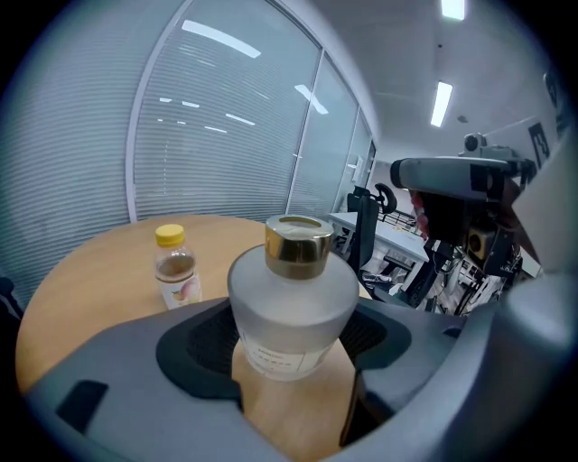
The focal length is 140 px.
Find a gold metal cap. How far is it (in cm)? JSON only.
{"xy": [298, 243], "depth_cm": 4.6}
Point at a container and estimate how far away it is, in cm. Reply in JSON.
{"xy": [293, 294], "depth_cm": 5.3}
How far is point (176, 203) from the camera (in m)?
0.575
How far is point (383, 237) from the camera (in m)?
1.014
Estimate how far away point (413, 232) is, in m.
1.778
